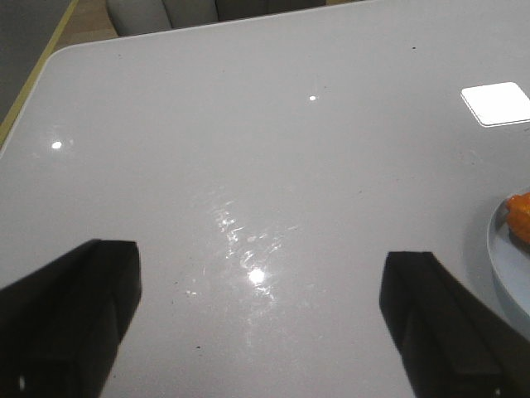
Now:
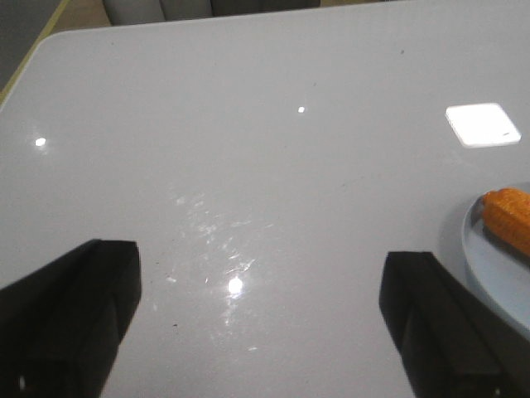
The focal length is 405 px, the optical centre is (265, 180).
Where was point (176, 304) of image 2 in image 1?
[197, 324]
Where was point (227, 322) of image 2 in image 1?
[249, 342]
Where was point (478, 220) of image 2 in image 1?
[502, 224]
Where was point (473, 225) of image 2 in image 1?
[498, 231]
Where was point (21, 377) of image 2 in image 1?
on the gripper
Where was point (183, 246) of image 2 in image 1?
[201, 263]
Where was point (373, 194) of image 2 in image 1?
[392, 200]
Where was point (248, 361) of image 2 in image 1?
[272, 382]
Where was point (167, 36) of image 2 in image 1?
[174, 43]
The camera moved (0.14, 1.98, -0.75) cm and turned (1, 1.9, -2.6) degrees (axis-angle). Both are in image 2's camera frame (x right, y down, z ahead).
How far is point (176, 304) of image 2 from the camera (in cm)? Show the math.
In image 1: (197, 324)
Lens distortion: small
Corrected for the turn = (197, 324) rotated by (-1, -1.9, 2.6) degrees = (176, 329)
Disparity in y = 329 − 304 = 25 px
Pixels from centre = 329 − 180 = 149 px
Depth = (focal length × move down − pixels from centre × move ahead) / disparity = (405 × 1.98 − 149 × (-0.75)) / 25 = (801.9 − (-111.75)) / 25 = 913.65 / 25 = 36.5 cm
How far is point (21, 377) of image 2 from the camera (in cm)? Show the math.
In image 1: it moves with the camera, so can't triangulate
Depth by eye ≈ 6.6 cm
